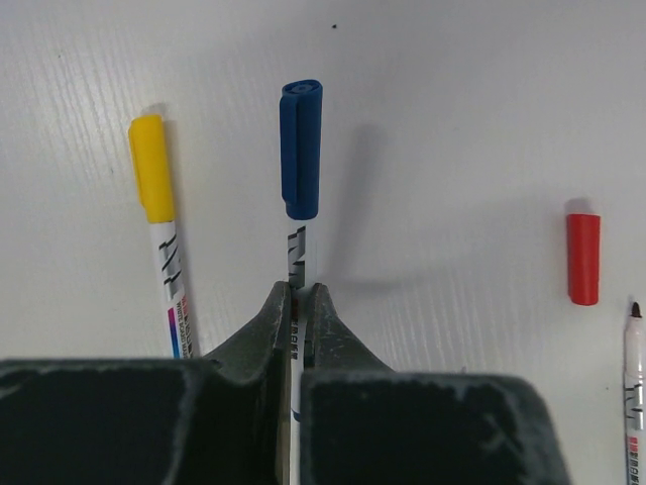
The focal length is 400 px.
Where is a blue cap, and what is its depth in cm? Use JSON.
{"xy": [301, 98], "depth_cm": 10.8}
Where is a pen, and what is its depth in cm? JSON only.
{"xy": [146, 141], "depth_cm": 15.3}
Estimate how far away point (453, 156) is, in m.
0.17
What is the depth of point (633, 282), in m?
0.18
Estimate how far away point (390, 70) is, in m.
0.16
